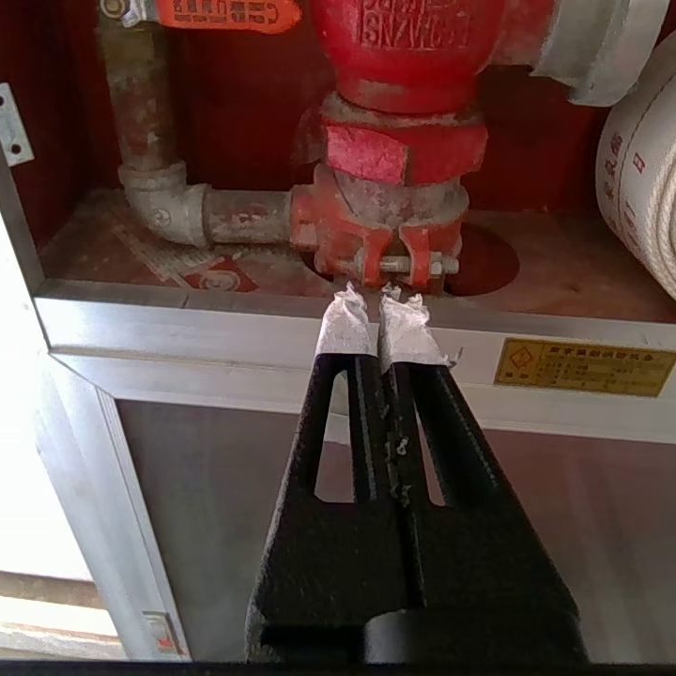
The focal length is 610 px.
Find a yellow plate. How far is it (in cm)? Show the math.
Position in the image: (584, 366)
Endpoints: (497, 359), (671, 373)
Size in pixels = sqrt((671 - 497)^2 + (373 - 359)^2) = 175 px
Physical size ≈ 9.3 cm
Depth = focal length * physical size / size in pixels = 610 * 9.3 / 175 = 32.4 cm
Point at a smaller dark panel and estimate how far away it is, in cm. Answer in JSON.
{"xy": [563, 525], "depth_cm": 42.5}
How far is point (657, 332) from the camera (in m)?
0.323
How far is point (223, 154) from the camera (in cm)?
44.6
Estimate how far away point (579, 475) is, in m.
0.389
